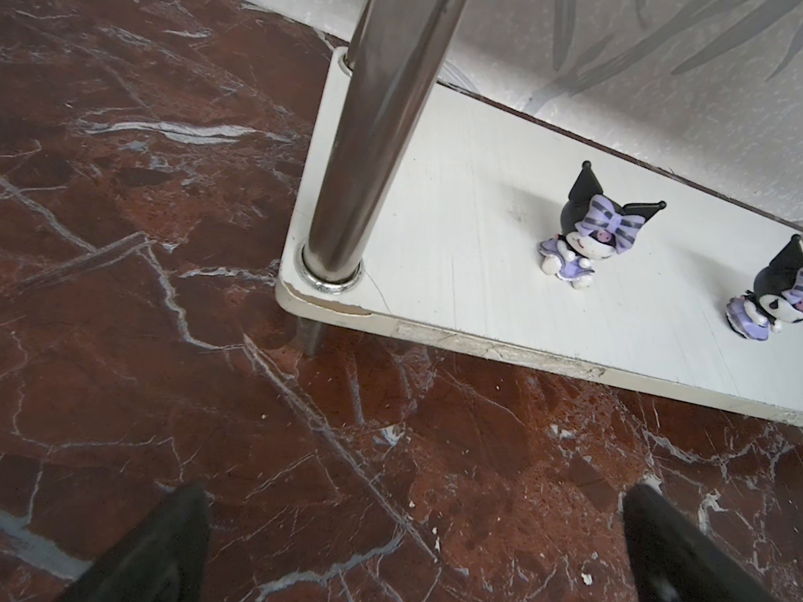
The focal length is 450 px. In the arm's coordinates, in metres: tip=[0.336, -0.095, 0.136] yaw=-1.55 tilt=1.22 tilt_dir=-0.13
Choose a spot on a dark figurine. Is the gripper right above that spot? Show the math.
Dark figurine: at (601, 226)
Where the gripper would land: (297, 597)
Gap right in the image ≈ 0.108 m
Gap up in the image ≈ 0.136 m
Image right, in the arm's axes = (cos(yaw), sin(yaw)) = (cos(-1.55), sin(-1.55)) = (0.021, -1.000)
Image up, in the arm's axes = (-sin(yaw), cos(yaw)) = (1.000, 0.021)
Move = gap right × image right + gap up × image up = 0.108 × (0.021, -1.000) + 0.136 × (1.000, 0.021) = (0.138, -0.105) m
Target = tip + move = (0.336, -0.095) + (0.138, -0.105) = (0.474, -0.200) m
Distance to move = √(0.138² + (-0.105)²) = 0.173 m
Lined up (within 0.02 m)? 0.173 ≥ 0.02, so no
